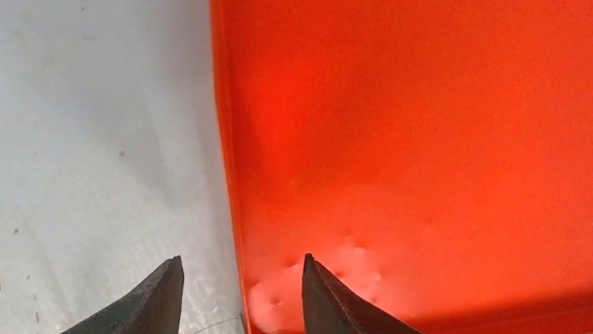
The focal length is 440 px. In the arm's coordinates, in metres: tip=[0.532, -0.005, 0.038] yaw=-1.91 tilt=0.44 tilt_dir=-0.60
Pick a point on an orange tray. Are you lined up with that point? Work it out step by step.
Orange tray: pixel (446, 103)
Where the gripper would land: (235, 238)
Offset right in the image ≈ 0.076 m
Offset up in the image ≈ 0.048 m
Image right, in the arm's axes = (cos(yaw), sin(yaw)) = (cos(-1.91), sin(-1.91)) = (-0.333, -0.943)
Image up, in the arm's axes = (-sin(yaw), cos(yaw)) = (0.943, -0.333)
Move = offset right × image right + offset up × image up = 0.076 × (-0.333, -0.943) + 0.048 × (0.943, -0.333) = (0.020, -0.088) m
Goal = tip + move = (0.532, -0.005) + (0.020, -0.088) = (0.552, -0.093) m
Distance to move = √(0.020² + (-0.088)²) = 0.090 m
Lined up (within 0.02 m)? 0.090 ≥ 0.02, so no
